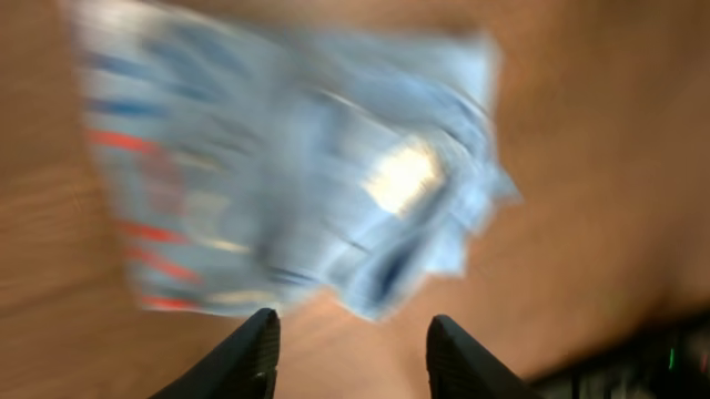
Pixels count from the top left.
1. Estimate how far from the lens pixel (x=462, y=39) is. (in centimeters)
~23.2 centimeters
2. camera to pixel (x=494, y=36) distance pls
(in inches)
~9.3 inches
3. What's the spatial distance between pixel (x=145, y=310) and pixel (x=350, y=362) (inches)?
~6.9 inches
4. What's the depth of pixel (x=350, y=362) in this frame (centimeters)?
~32.8 centimeters
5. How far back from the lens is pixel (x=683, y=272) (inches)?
~14.9 inches
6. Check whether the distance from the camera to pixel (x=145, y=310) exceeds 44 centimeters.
no
